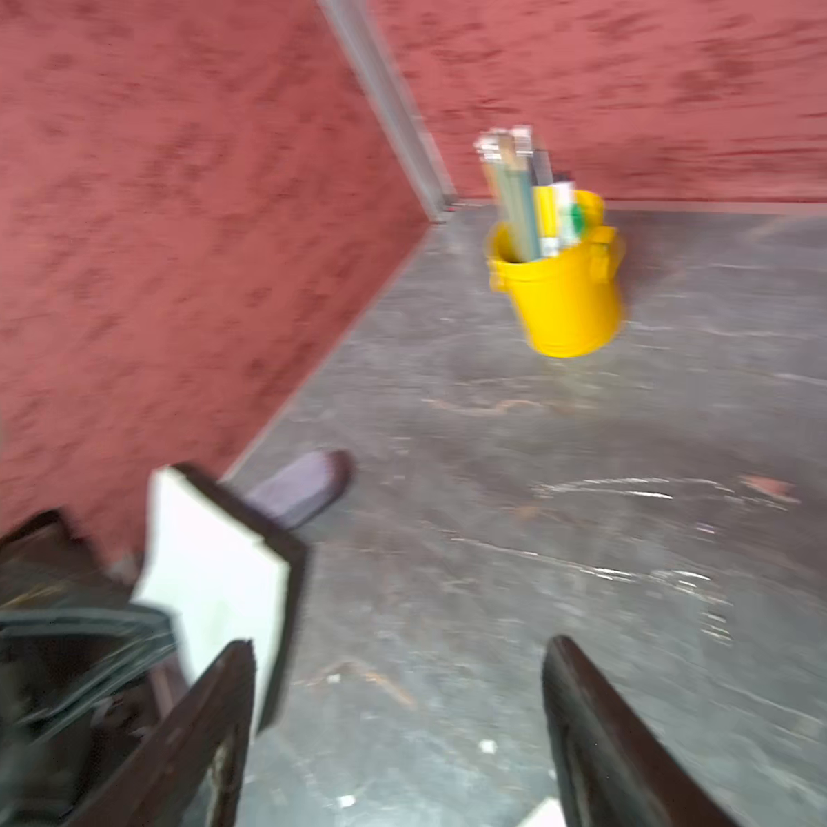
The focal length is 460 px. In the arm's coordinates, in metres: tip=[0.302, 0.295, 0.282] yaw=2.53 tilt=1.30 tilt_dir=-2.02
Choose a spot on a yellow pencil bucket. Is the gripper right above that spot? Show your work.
Yellow pencil bucket: at (562, 291)
Where the gripper would land: (644, 820)
Gap right in the image ≈ 0.066 m (measured in the arm's xy plane; from this camera angle, the point appears left of the landing spot)
Gap up in the image ≈ 0.321 m
Image right, in the arm's axes = (cos(yaw), sin(yaw)) = (cos(2.53), sin(2.53)) = (-0.819, 0.574)
Image up, in the arm's axes = (-sin(yaw), cos(yaw)) = (-0.574, -0.819)
Move = gap right × image right + gap up × image up = 0.066 × (-0.819, 0.574) + 0.321 × (-0.574, -0.819) = (-0.238, -0.225) m
Goal = tip + move = (0.302, 0.295) + (-0.238, -0.225) = (0.064, 0.070) m
Distance to move = √((-0.238)² + (-0.225)²) = 0.328 m
Lined up (within 0.02 m)? 0.328 ≥ 0.02, so no
